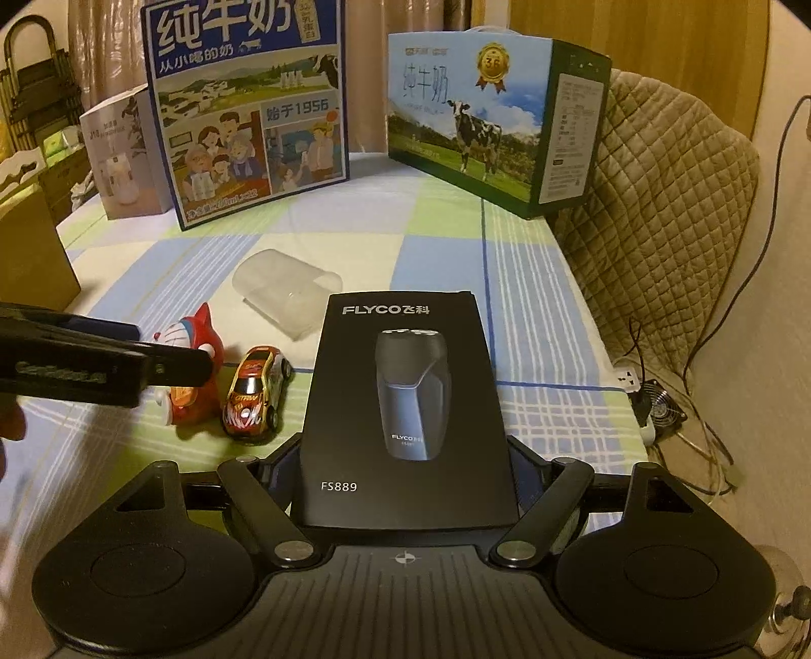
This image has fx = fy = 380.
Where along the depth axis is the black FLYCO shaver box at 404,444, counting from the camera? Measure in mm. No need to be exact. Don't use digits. one hundred twenty-two millimetres
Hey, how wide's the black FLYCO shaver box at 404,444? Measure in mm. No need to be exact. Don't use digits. sixty-nine millimetres
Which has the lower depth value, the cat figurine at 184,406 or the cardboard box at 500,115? the cat figurine
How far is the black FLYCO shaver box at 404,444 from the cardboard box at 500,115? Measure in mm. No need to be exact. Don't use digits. three hundred sixty-one millimetres
